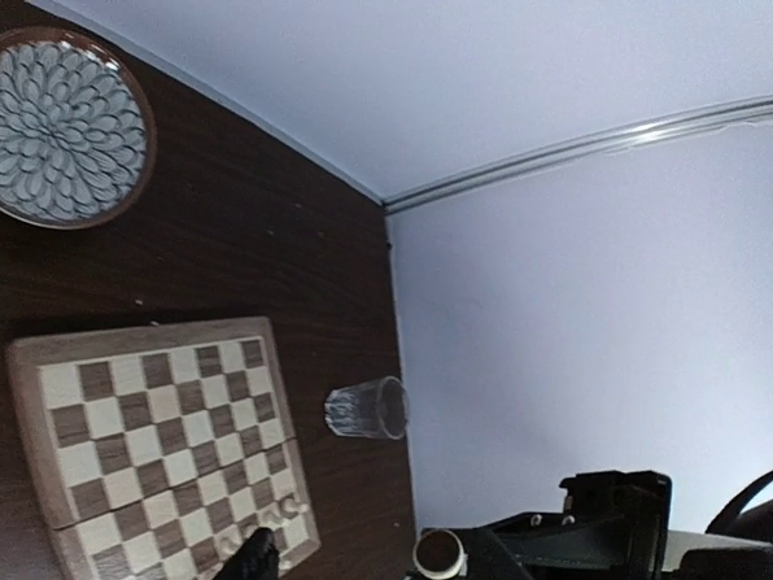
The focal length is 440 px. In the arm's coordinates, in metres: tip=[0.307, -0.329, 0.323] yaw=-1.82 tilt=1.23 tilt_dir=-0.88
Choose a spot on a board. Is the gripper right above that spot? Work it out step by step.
Board: pixel (157, 431)
Going straight down, the gripper lands at: (18, 483)
Error right in the image ≈ 0.108 m
Error up in the image ≈ 0.068 m
Image right, in the arm's axes = (cos(yaw), sin(yaw)) = (cos(-1.82), sin(-1.82)) = (-0.247, -0.969)
Image up, in the arm's axes = (-sin(yaw), cos(yaw)) = (0.969, -0.247)
Move = error right × image right + error up × image up = 0.108 × (-0.247, -0.969) + 0.068 × (0.969, -0.247) = (0.039, -0.121) m
New position = tip + move = (0.307, -0.329) + (0.039, -0.121) = (0.346, -0.450) m
Distance to move = √(0.039² + (-0.121)²) = 0.127 m
Lined up (within 0.02 m)? 0.127 ≥ 0.02, so no
